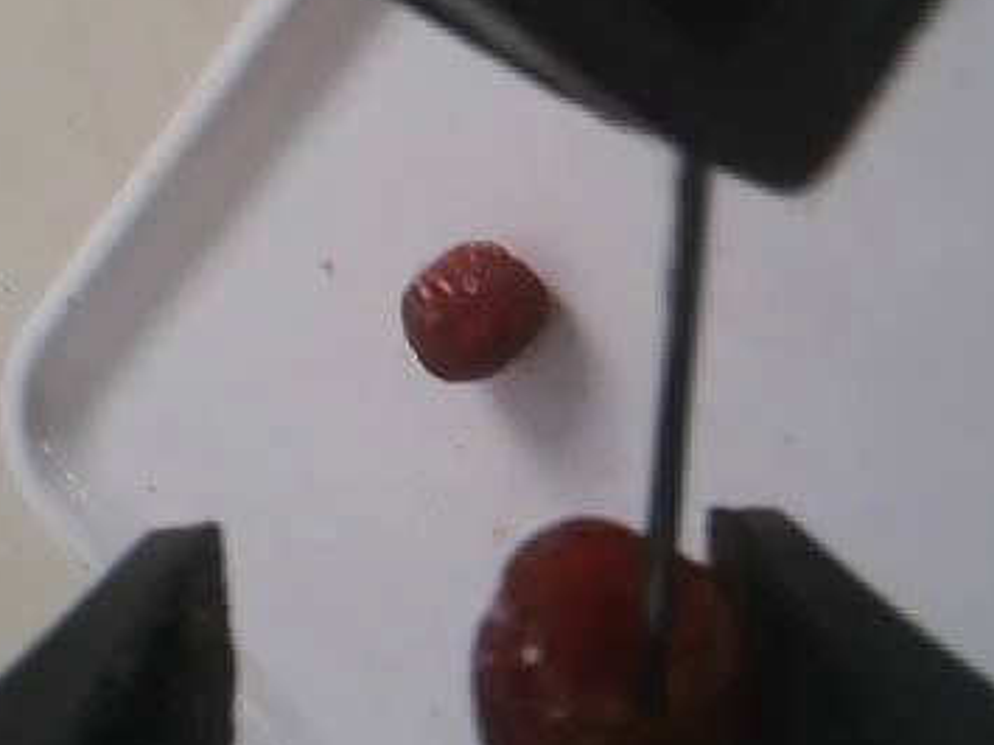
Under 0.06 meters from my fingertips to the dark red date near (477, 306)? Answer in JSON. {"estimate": false}
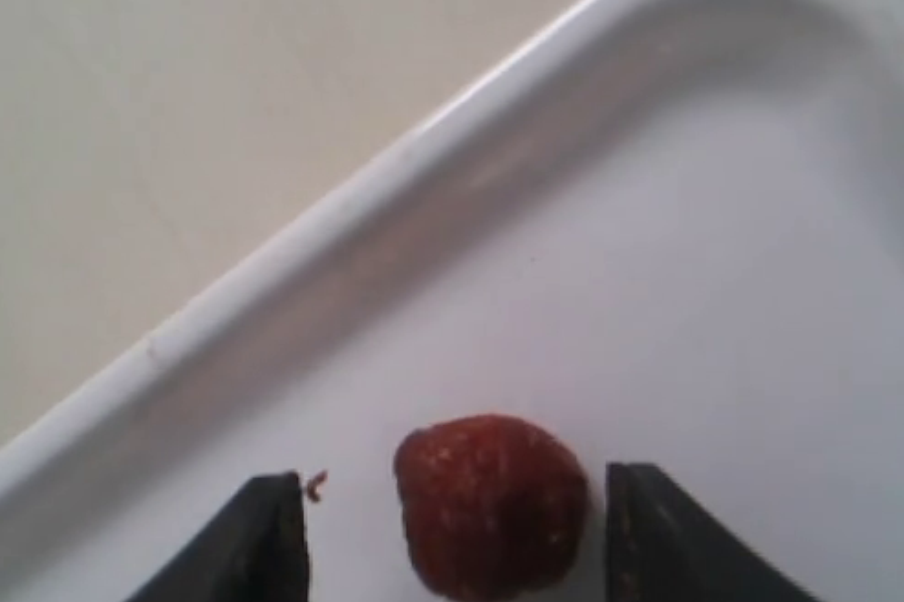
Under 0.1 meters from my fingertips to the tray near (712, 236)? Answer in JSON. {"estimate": true}
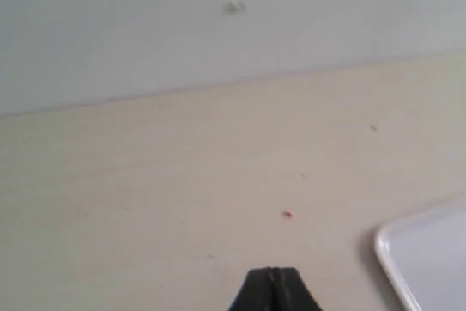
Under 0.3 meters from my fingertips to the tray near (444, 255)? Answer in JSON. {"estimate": false}
